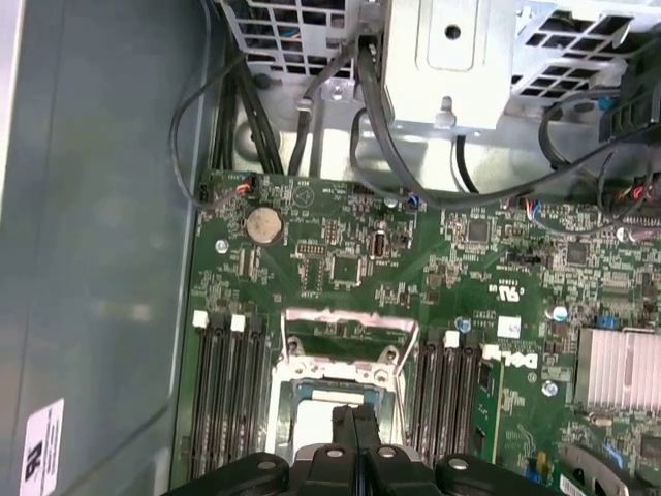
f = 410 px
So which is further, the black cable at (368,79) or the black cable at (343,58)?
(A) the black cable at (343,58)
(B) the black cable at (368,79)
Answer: A
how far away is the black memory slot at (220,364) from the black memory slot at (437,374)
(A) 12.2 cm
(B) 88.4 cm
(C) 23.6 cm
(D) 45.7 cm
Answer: A
